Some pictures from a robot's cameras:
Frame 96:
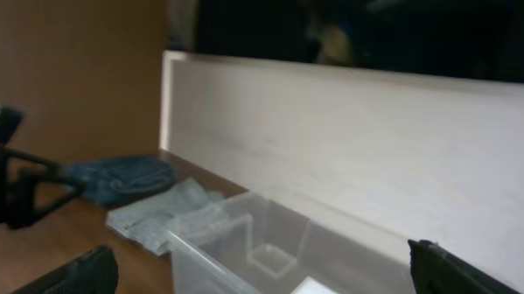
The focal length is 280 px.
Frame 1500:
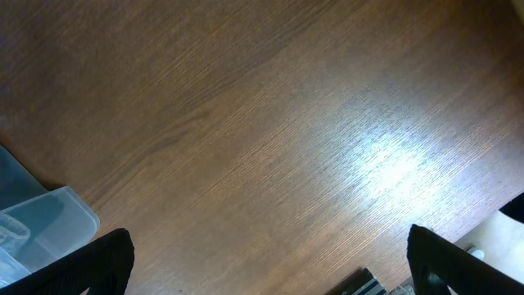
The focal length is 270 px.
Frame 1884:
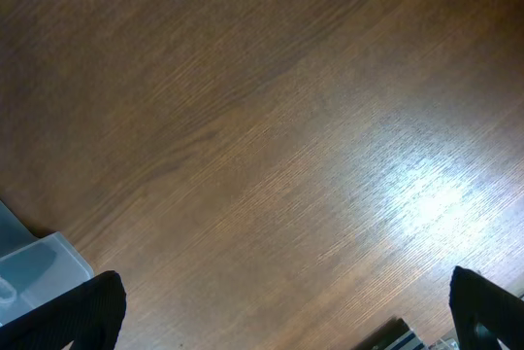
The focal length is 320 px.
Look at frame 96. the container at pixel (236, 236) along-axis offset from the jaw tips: 0.32m.
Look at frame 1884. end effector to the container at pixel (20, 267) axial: 0.15m.
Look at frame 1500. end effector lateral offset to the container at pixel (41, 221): 0.24m to the left.
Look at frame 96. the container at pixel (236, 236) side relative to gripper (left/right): Left.
